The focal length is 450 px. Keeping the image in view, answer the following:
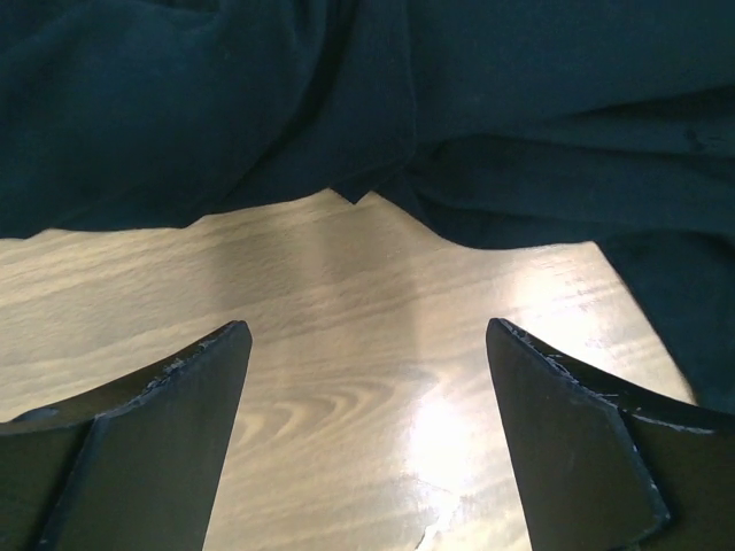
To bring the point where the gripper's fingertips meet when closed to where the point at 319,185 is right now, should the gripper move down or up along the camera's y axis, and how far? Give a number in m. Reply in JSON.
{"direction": "up", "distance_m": 0.051}

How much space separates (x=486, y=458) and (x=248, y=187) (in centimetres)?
16.2

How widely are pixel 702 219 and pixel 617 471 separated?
0.16m

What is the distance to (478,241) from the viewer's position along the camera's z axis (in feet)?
0.65

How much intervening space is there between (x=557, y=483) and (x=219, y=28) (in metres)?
0.15

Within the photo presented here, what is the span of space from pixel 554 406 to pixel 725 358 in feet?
0.48

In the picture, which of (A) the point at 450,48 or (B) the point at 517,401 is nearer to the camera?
(B) the point at 517,401

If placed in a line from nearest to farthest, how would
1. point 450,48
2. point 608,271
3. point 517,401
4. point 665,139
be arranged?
point 517,401, point 450,48, point 665,139, point 608,271

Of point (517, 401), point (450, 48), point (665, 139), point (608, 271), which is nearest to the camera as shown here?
point (517, 401)

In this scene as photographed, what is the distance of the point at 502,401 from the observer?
0.443 feet

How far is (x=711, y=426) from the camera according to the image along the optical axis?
0.06m

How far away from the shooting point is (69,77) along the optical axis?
0.12 m

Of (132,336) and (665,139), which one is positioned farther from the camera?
(132,336)

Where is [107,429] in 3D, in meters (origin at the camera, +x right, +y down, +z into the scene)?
(-0.042, 0.025, 0.071)

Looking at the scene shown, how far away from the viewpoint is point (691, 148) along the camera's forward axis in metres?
0.17

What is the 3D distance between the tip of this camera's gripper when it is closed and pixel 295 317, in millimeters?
70

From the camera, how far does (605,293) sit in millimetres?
203

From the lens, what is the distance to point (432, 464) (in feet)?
0.69

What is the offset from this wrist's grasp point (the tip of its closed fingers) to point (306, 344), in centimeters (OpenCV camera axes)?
(-2.7, 1.7, 6.2)

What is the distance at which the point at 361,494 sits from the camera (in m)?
0.21

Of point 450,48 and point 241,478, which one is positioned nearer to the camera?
point 450,48

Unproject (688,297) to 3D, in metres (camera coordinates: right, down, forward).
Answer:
(0.138, 0.012, 0.189)

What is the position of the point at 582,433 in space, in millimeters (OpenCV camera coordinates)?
(41, 31, 83)

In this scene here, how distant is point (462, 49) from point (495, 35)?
0.036 ft

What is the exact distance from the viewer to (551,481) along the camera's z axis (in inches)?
3.83

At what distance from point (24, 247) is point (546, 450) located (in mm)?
243

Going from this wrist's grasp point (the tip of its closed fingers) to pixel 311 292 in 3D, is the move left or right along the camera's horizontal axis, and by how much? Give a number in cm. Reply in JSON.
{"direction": "left", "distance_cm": 2.5}
